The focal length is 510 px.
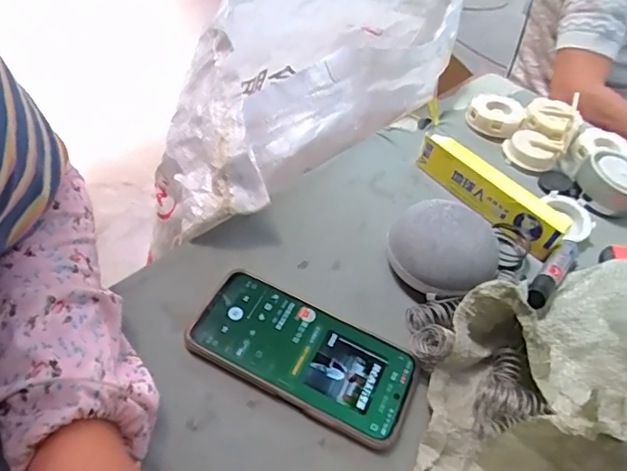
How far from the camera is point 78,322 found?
313mm

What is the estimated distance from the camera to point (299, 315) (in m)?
0.41

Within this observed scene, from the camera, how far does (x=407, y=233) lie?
44.5 centimetres

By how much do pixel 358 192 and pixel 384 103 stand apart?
143 mm

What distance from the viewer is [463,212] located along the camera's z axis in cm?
45.0

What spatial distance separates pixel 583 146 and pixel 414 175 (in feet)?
0.70

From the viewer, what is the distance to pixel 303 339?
394 millimetres

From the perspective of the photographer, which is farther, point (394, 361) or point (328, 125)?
point (328, 125)

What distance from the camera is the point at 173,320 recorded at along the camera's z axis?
0.39m

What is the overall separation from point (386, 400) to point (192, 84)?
1.097ft

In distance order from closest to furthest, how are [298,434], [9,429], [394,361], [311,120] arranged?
[9,429]
[298,434]
[394,361]
[311,120]

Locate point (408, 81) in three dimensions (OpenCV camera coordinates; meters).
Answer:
(0.111, -0.180, 0.604)

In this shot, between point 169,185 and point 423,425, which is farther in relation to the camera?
point 169,185

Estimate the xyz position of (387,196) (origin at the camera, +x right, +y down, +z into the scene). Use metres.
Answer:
(0.074, -0.039, 0.517)

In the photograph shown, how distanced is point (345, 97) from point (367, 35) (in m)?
0.15

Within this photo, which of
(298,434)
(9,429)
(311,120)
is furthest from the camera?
(311,120)

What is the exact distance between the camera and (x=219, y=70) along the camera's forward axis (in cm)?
45.1

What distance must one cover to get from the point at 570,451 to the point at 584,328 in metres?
0.11

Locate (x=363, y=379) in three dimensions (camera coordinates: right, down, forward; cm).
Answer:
(3.6, 10.5, 37.7)

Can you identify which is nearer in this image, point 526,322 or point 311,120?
point 526,322

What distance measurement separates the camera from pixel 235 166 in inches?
16.57

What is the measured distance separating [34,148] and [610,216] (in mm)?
537

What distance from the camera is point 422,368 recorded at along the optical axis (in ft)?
1.30
